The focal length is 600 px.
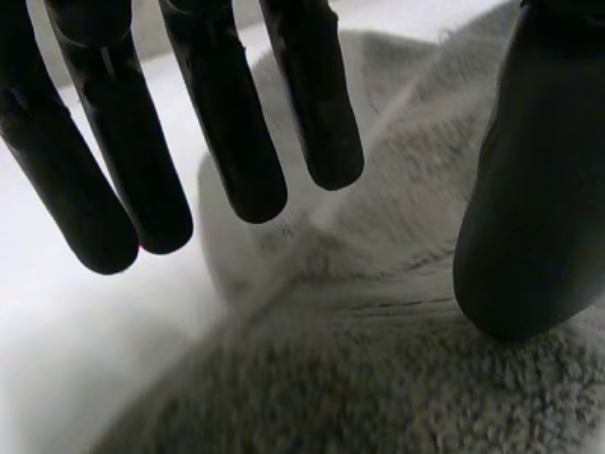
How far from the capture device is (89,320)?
24.4cm

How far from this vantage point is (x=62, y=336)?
23.6cm

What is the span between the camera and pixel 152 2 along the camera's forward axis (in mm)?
737

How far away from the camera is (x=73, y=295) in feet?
0.87

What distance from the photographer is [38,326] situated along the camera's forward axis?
9.72 inches

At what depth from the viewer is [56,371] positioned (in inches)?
8.50

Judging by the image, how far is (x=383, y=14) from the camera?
0.67m

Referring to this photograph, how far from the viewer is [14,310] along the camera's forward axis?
26.3cm
